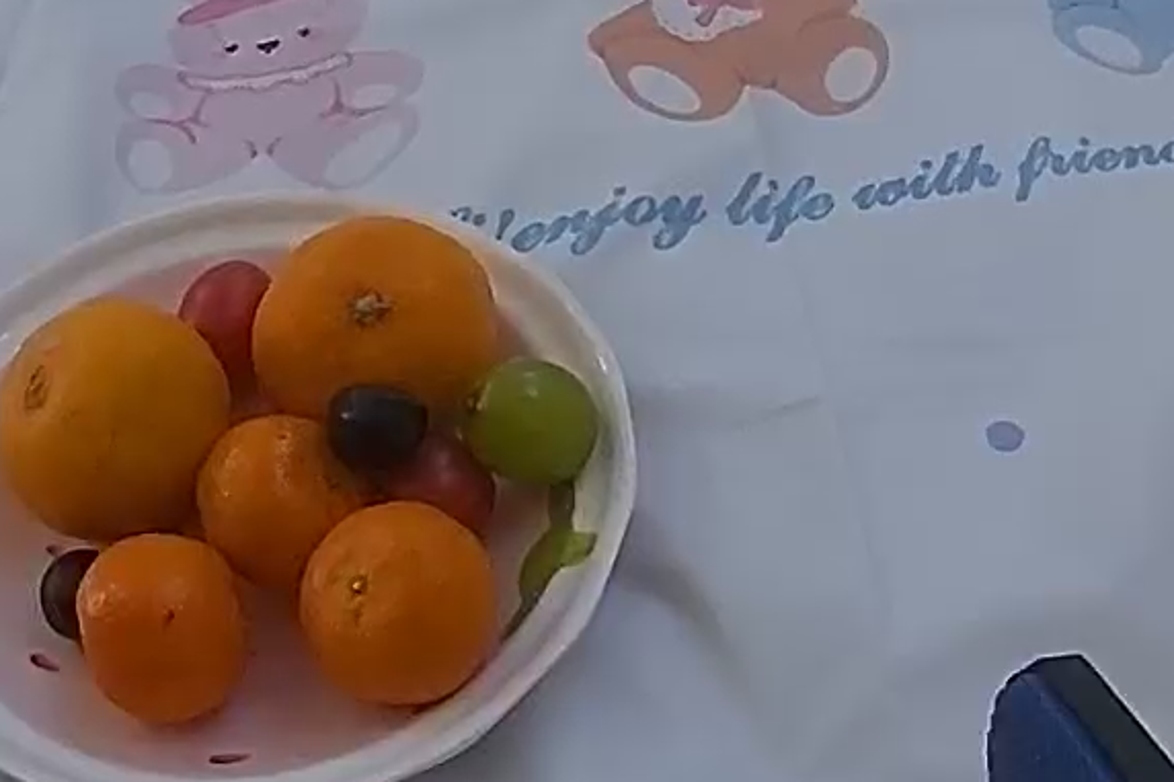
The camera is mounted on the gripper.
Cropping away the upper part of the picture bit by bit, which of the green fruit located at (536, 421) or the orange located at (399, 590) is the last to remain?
The orange.

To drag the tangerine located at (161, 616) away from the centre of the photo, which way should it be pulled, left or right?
Left.

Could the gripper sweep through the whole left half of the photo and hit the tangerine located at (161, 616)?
Yes.

